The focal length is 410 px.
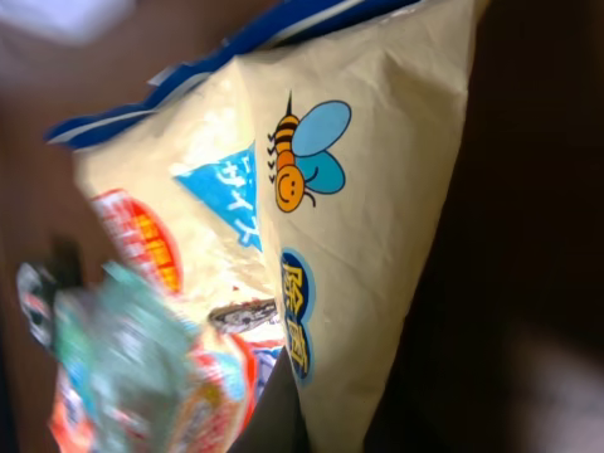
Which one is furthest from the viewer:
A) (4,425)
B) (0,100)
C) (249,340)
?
(4,425)

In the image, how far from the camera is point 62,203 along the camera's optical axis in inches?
11.27

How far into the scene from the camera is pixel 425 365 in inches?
4.25

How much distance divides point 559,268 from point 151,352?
0.511 ft

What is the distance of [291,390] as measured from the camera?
6.9cm

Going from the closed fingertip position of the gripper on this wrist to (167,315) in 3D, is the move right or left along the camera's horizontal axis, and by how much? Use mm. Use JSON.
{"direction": "left", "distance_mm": 60}

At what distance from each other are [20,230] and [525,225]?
1.361ft

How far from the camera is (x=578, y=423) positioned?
0.085m

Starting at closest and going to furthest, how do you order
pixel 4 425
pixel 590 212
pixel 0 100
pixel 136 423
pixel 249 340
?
pixel 590 212 → pixel 249 340 → pixel 136 423 → pixel 0 100 → pixel 4 425

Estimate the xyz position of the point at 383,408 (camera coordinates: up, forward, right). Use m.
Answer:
(-0.028, 0.062, 0.013)

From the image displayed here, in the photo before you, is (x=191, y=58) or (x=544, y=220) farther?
(x=191, y=58)

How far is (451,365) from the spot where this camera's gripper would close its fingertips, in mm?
35

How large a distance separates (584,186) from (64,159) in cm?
28.7

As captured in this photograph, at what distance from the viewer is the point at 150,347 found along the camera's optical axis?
6.91 inches

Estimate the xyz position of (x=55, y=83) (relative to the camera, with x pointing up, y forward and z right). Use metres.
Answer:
(0.091, 0.266, -0.157)

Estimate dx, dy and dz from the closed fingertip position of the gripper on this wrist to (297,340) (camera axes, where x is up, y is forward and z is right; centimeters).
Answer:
(1.3, -1.7, -0.5)

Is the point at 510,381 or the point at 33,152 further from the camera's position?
the point at 33,152

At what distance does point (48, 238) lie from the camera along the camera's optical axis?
0.320 metres

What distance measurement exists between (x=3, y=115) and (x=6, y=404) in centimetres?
37.3

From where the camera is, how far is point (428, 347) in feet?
0.351

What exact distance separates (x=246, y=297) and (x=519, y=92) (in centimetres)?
10.4

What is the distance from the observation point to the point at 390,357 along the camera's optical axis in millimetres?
73

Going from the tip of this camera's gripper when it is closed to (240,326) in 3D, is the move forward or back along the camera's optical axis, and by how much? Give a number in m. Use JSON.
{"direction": "forward", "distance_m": 0.052}

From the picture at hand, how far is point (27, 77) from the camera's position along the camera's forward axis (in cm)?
30.2

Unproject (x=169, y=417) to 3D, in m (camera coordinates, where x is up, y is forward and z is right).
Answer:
(-0.079, 0.172, -0.055)

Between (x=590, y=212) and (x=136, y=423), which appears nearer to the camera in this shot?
(x=590, y=212)

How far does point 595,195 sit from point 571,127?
0.047 ft
